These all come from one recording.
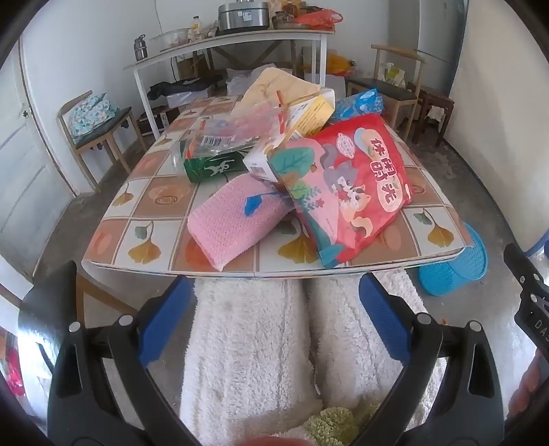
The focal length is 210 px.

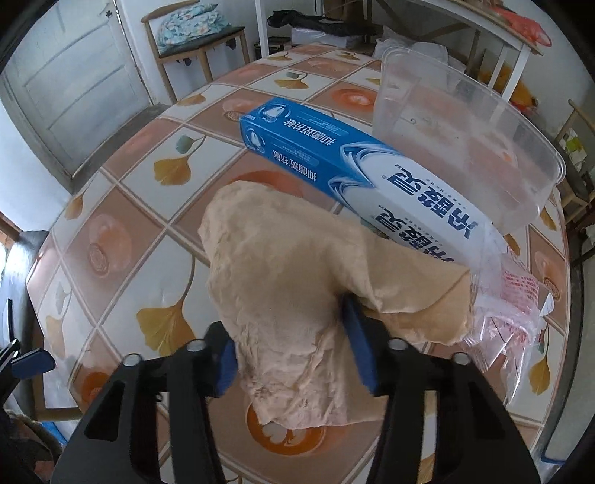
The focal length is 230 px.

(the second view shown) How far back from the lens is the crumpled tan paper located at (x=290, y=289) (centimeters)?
10 centimetres
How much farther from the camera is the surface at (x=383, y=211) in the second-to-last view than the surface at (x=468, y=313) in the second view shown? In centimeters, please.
14 centimetres
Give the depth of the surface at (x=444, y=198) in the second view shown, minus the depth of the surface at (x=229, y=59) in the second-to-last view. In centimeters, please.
-143 centimetres
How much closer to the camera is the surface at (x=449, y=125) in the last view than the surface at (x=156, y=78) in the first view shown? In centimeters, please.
137 centimetres
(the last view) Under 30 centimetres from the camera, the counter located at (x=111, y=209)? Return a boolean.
True
